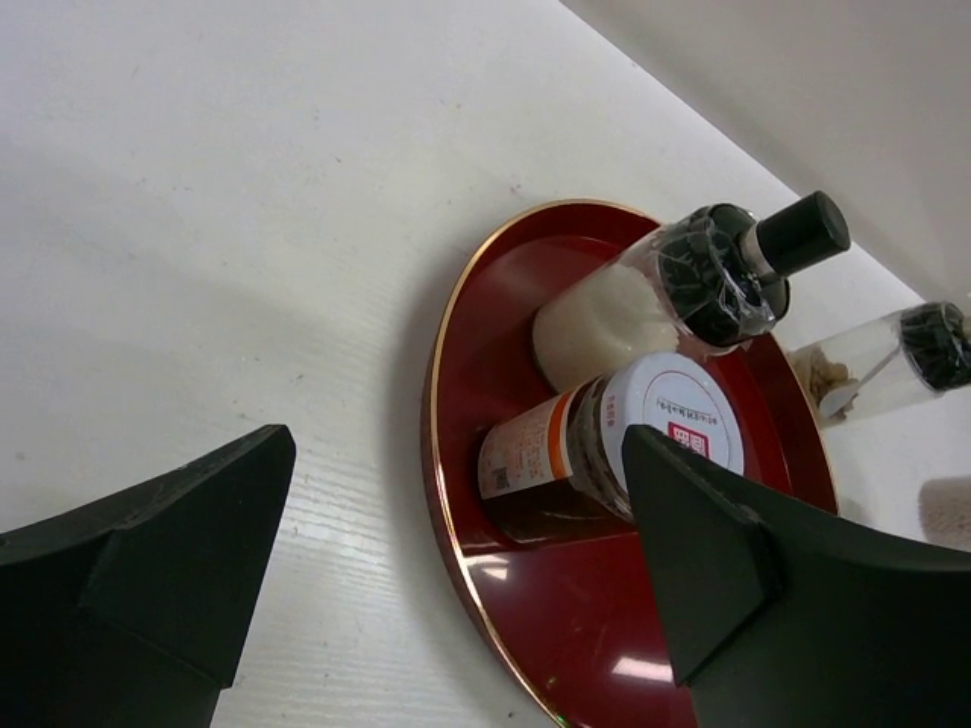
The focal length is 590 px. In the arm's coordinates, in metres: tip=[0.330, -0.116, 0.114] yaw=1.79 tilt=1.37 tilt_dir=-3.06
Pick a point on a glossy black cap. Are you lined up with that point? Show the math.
Glossy black cap: pixel (804, 234)
Going straight down, the gripper lands at: (313, 511)
Offset right in the picture ≈ 0.120 m
Offset up in the picture ≈ 0.088 m
Picture right, in the arm's axes = (cos(yaw), sin(yaw)) = (cos(1.79), sin(1.79)) = (-0.217, 0.976)
Picture up, in the arm's axes = (-sin(yaw), cos(yaw)) = (-0.976, -0.217)
Move = offset right × picture right + offset up × picture up = 0.120 × (-0.217, 0.976) + 0.088 × (-0.976, -0.217) = (-0.112, 0.098) m
Goal = tip + move = (0.330, -0.116) + (-0.112, 0.098) = (0.218, -0.018) m
Length of the move = √((-0.112)² + 0.098²) = 0.149 m
Lined up (within 0.02 m)? 0.149 ≥ 0.02, so no
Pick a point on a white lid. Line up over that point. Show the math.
White lid: pixel (665, 393)
Going straight down, the gripper lands at: (313, 511)
Offset right in the picture ≈ 0.085 m
Offset up in the picture ≈ 0.032 m
Picture right, in the arm's axes = (cos(yaw), sin(yaw)) = (cos(1.79), sin(1.79)) = (-0.217, 0.976)
Picture up, in the arm's axes = (-sin(yaw), cos(yaw)) = (-0.976, -0.217)
Move = offset right × picture right + offset up × picture up = 0.085 × (-0.217, 0.976) + 0.032 × (-0.976, -0.217) = (-0.050, 0.076) m
Goal = tip + move = (0.330, -0.116) + (-0.050, 0.076) = (0.280, -0.040) m
Length of the move = √((-0.050)² + 0.076²) = 0.091 m
Lined up to begin with (within 0.02 m)? 0.091 ≥ 0.02, so no
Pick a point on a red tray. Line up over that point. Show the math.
Red tray: pixel (565, 613)
Going straight down, the gripper lands at: (313, 511)
Offset right in the picture ≈ 0.120 m
Offset up in the picture ≈ -0.033 m
Picture right, in the arm's axes = (cos(yaw), sin(yaw)) = (cos(1.79), sin(1.79)) = (-0.217, 0.976)
Picture up, in the arm's axes = (-sin(yaw), cos(yaw)) = (-0.976, -0.217)
Move = offset right × picture right + offset up × picture up = 0.120 × (-0.217, 0.976) + (-0.033) × (-0.976, -0.217) = (0.006, 0.124) m
Goal = tip + move = (0.330, -0.116) + (0.006, 0.124) = (0.336, 0.008) m
Length of the move = √(0.006² + 0.124²) = 0.124 m
Lined up to begin with (within 0.02 m)? 0.124 ≥ 0.02, so no
